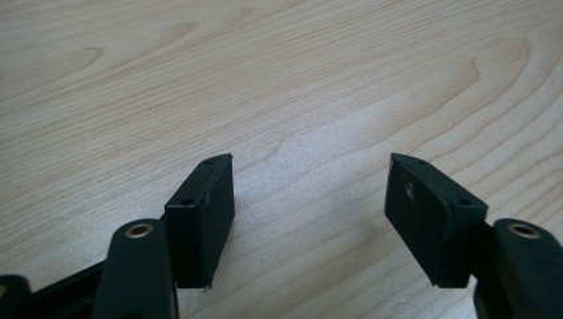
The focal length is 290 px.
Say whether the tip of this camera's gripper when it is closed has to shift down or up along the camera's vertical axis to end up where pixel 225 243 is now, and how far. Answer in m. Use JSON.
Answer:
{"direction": "down", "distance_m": 0.022}

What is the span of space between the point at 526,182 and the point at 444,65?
0.074 metres

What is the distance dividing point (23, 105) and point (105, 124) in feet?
0.121

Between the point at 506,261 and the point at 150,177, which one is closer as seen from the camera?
the point at 506,261

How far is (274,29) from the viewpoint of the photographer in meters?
0.164

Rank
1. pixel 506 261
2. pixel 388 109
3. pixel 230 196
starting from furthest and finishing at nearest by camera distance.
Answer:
pixel 388 109
pixel 230 196
pixel 506 261

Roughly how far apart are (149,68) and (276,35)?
0.231ft

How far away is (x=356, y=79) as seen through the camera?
0.491 feet

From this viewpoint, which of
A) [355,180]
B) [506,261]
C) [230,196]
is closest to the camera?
[506,261]

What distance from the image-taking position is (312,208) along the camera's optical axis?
0.111 m

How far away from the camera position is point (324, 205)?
112mm

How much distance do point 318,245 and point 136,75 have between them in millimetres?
114

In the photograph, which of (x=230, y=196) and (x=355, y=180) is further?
(x=355, y=180)

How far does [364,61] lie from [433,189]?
104 millimetres

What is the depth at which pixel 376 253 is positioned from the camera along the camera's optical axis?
104 millimetres

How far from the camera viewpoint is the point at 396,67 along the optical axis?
15.7 centimetres

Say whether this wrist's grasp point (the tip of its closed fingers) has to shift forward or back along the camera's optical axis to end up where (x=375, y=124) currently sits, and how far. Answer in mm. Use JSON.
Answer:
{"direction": "forward", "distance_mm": 22}

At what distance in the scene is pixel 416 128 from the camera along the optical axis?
13.6 cm

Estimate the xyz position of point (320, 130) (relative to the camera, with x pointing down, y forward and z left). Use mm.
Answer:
(-13, 130, -18)

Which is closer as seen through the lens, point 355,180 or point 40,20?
point 355,180

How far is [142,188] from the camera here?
0.357ft

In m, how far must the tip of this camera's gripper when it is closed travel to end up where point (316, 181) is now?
0.007

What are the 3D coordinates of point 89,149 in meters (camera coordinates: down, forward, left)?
(-0.004, 0.115, 0.077)

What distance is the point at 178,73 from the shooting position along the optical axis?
140 mm

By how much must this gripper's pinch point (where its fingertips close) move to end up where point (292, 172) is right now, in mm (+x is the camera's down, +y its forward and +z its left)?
(-1, 6, 6)

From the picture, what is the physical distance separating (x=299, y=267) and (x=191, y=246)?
1.76 inches

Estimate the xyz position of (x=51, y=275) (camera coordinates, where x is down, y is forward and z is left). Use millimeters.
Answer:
(37, 91, 73)
